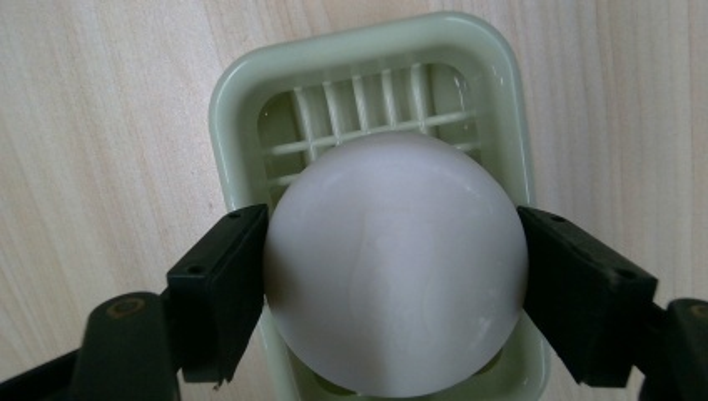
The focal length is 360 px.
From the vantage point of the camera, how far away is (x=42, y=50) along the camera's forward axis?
0.127 meters

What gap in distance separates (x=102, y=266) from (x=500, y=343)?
0.472 feet

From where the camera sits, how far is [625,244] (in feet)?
0.445

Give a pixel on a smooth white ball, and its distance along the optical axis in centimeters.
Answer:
[393, 243], 7.0 centimeters

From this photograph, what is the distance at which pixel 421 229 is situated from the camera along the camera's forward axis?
7.0cm

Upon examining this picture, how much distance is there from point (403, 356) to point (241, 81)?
0.078m

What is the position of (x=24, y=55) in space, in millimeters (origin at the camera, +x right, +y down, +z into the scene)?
(-116, -51, 127)

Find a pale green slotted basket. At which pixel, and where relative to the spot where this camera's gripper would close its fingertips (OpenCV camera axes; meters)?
(242, 76), offset (-0.038, -0.039, -0.017)

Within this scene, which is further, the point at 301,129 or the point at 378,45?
the point at 301,129

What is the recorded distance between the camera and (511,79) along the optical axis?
0.304ft

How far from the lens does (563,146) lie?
0.426 feet

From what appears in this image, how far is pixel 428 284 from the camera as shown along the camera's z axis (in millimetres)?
71

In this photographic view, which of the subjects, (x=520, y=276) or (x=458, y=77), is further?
(x=458, y=77)

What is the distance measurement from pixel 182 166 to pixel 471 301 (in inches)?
4.35

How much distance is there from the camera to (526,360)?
0.107 meters

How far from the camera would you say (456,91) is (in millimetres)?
114

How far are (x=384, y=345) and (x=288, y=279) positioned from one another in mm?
24

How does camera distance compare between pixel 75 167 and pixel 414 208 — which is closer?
pixel 414 208

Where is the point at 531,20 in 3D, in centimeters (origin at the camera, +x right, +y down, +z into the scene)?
(6.1, -6.1, 12.3)
